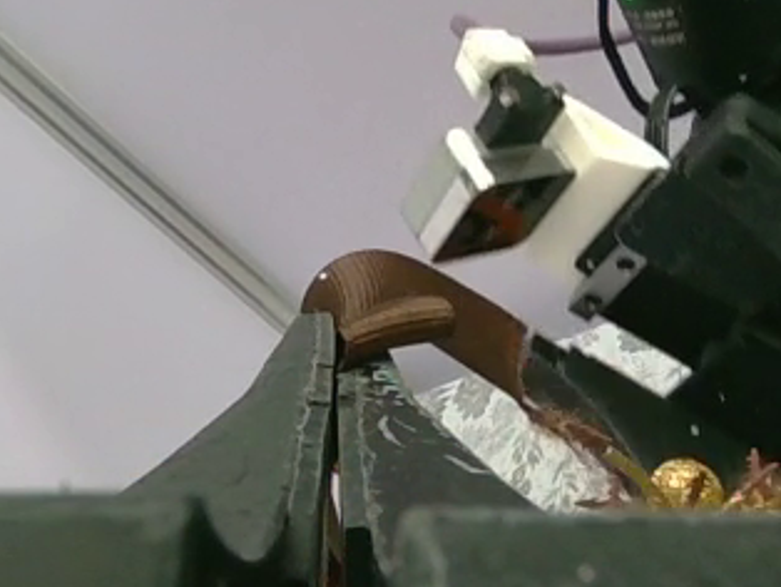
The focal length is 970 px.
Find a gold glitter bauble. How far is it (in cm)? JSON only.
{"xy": [682, 481], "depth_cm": 29.8}
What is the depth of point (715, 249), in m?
0.282
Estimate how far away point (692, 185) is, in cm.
27.0
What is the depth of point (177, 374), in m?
0.988
